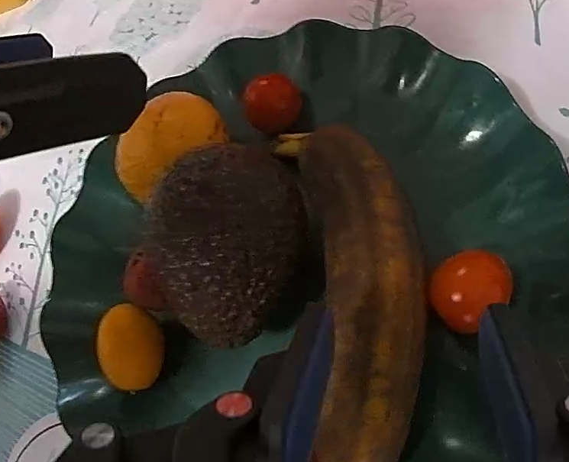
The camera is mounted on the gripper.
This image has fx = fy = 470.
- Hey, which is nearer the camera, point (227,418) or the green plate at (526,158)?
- point (227,418)
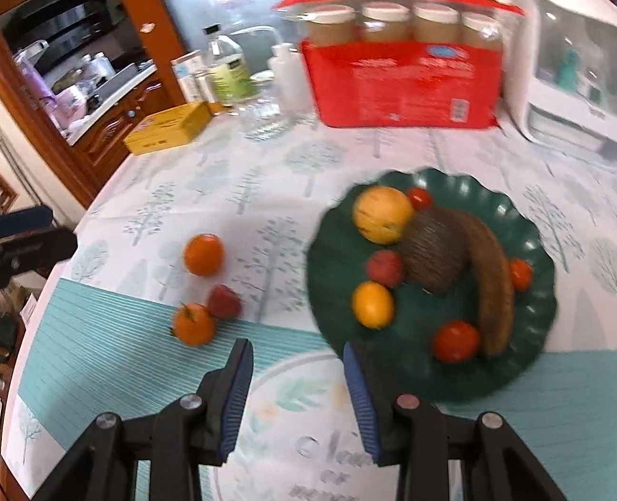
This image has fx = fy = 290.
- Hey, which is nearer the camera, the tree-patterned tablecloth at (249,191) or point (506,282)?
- point (506,282)
